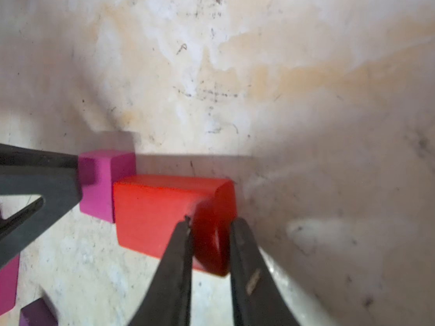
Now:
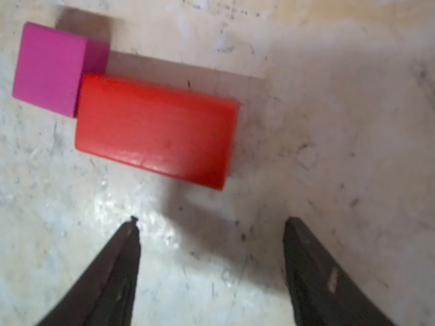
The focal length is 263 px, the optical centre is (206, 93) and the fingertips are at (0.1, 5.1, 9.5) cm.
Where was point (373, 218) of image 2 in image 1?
[394, 325]
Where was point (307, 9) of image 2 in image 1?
[278, 83]
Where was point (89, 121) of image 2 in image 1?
[122, 223]
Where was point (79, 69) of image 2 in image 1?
[110, 179]
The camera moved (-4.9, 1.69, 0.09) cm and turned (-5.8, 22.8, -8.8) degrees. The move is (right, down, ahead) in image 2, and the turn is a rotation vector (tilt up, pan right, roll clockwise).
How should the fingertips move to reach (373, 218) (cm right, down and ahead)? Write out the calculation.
In image 1: (394, 325)
Lens distortion: small
Without the rotation = (394, 325) rotated by (5.8, -22.8, 8.8) degrees = (232, 267)
Parallax in x = 232 - 373 = -141 px
Pixels from centre = 232 - 206 = 26 px
Depth = (focal length * move right - pixels from centre * move ahead) / parallax = (263 * (-4.9) - 26 * 0.09) / (-141) = (-1288.7 - 2.34) / (-141) = -1291.04 / (-141) = 9.2 cm
Right of the camera ~ 5.8 cm
Down from the camera ~ 4.1 cm
From the fingertips = (right, down, depth) - fingertips = (5.8, 4.1, 9.2) - (0.1, 5.1, 9.5) = (5.7, -1.0, -0.3) cm
Would the fingertips close on that exact spot? no
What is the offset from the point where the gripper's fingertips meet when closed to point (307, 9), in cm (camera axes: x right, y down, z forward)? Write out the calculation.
In image 1: (278, 83)
Lens distortion: small
Without the rotation = (278, 83) rotated by (5.8, -22.8, 8.8) degrees = (175, 59)
Parallax in x = 175 - 307 = -132 px
Pixels from centre = 175 - 206 = -31 px
Depth = (focal length * move right - pixels from centre * move ahead) / parallax = (263 * (-4.9) - (-31) * 0.09) / (-132) = (-1288.7 - (-2.79)) / (-132) = -1285.91 / (-132) = 9.7 cm
Right of the camera ~ 3.7 cm
Down from the camera ~ -2.9 cm
From the fingertips = (right, down, depth) - fingertips = (3.7, -2.9, 9.7) - (0.1, 5.1, 9.5) = (3.6, -8.0, 0.2) cm
Would the fingertips close on that exact spot? no
